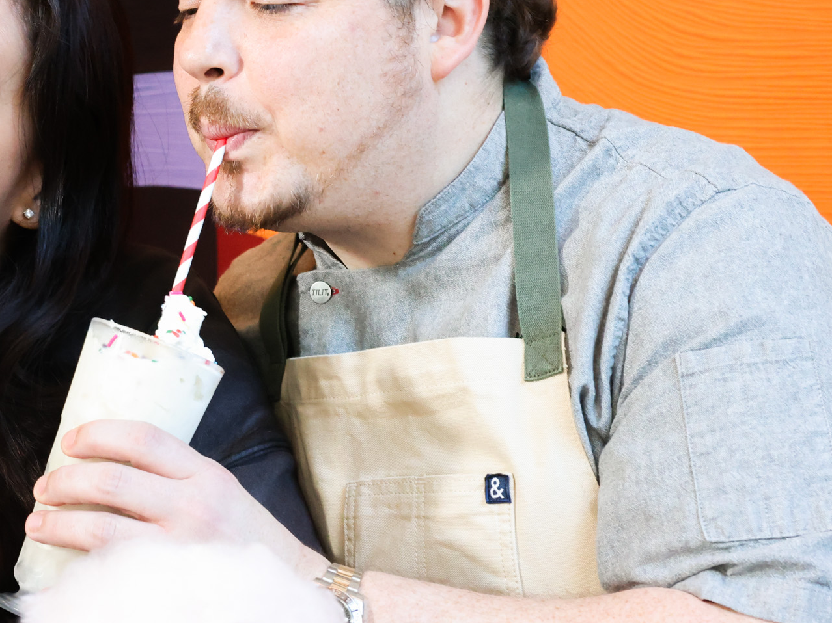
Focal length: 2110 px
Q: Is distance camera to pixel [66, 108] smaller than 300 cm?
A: Yes
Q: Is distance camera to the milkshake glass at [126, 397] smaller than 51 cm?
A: No
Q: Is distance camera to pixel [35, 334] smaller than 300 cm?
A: Yes
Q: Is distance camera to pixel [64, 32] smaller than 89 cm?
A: No
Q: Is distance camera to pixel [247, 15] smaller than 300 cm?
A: Yes
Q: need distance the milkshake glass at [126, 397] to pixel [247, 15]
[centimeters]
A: 31.2 cm
